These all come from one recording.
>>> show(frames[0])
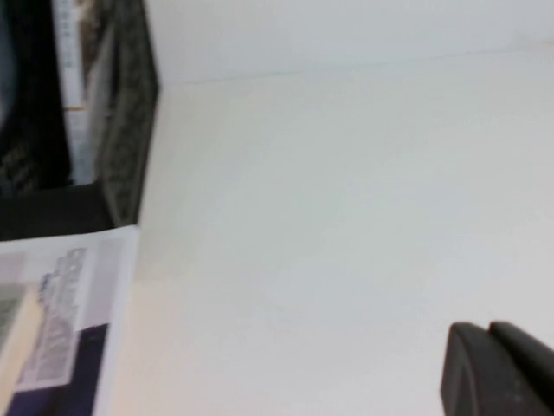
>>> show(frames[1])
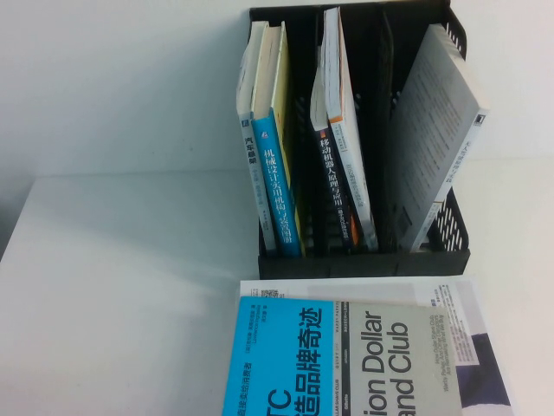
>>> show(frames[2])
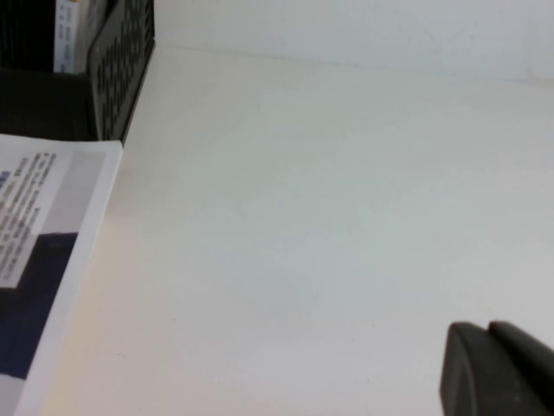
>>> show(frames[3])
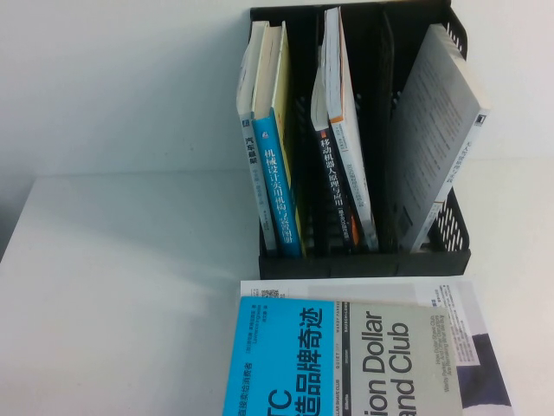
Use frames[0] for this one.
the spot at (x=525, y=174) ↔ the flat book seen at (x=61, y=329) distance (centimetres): 42
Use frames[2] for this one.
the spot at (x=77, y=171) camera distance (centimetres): 31
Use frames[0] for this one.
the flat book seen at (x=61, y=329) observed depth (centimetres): 34
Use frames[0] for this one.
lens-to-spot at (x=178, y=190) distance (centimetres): 50
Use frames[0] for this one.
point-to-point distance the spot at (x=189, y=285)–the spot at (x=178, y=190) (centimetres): 11
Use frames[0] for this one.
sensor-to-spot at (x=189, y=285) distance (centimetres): 42
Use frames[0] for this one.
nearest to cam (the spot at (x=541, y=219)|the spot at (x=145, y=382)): spot at (x=145, y=382)
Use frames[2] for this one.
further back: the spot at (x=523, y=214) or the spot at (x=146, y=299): spot at (x=523, y=214)
